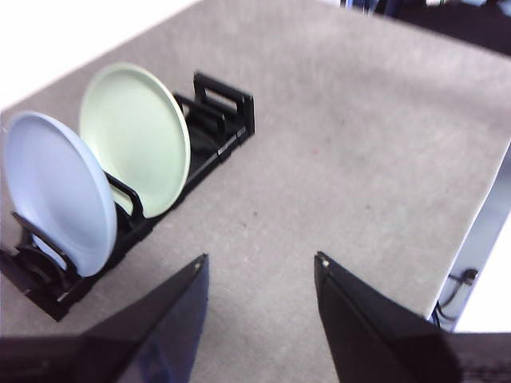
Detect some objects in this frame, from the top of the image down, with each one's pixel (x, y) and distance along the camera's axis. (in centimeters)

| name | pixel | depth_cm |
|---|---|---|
| black dish rack | [219, 118] | 54.5 |
| light green plate | [136, 130] | 49.6 |

